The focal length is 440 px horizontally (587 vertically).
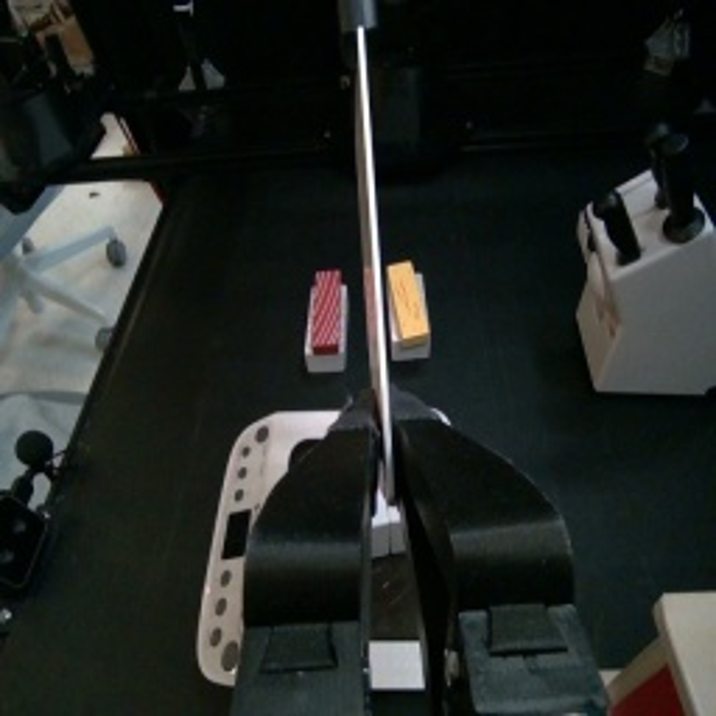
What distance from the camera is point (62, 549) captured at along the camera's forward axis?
0.324 meters

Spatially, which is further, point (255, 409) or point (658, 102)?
point (658, 102)

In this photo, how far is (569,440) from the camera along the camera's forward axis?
0.343 m

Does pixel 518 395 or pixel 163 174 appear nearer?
pixel 518 395

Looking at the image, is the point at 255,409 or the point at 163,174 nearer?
the point at 255,409

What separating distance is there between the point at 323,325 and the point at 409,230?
0.162 m

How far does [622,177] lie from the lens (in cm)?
52.1

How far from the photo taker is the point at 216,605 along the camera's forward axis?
0.280 meters

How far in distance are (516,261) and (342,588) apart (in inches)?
16.99

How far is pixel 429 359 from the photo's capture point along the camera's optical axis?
395 mm

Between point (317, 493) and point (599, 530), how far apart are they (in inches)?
11.35

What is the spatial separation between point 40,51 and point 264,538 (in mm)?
698

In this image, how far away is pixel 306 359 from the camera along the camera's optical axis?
1.278 ft

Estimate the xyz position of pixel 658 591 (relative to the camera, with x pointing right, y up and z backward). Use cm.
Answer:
(19.3, -11.4, -28.1)

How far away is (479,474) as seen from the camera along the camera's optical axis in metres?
0.090

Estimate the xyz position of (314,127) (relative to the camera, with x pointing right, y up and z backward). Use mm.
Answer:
(-65, 245, -625)

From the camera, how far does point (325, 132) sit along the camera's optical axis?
1.923 feet
